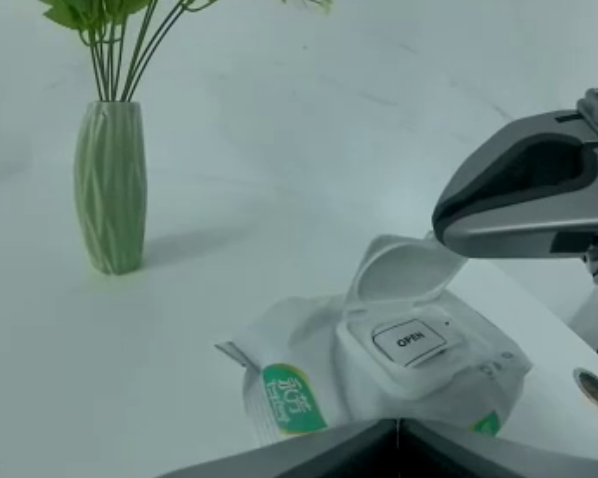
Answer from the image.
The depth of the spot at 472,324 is 6.1 in.
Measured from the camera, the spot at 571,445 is 3.5 in away.
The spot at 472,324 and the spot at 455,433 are 4.6 in apart.
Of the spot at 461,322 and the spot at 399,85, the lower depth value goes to the spot at 461,322.
